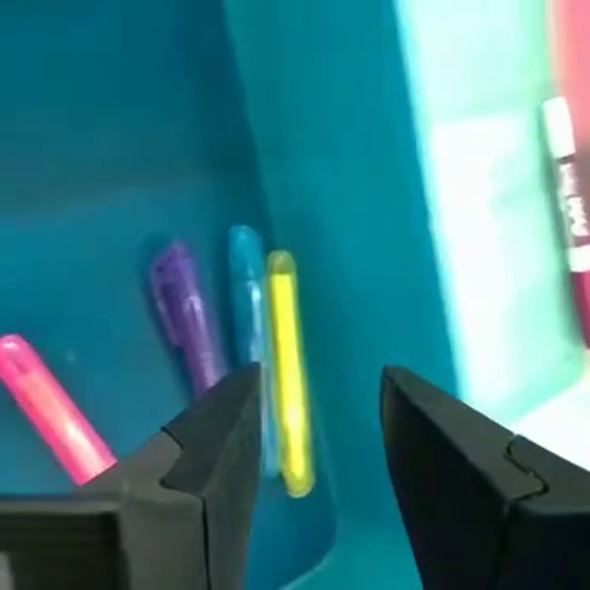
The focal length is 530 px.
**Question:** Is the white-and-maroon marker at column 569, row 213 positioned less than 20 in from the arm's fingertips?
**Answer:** yes

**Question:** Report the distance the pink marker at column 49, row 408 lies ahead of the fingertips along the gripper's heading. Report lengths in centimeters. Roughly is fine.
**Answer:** 3

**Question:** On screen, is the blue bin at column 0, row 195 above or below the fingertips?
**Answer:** above

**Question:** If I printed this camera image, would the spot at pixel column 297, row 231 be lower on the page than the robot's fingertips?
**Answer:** no

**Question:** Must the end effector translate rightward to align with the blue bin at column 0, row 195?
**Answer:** no

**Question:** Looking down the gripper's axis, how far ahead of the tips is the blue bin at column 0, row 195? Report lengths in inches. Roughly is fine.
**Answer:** 2

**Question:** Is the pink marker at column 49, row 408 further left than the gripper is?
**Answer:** yes

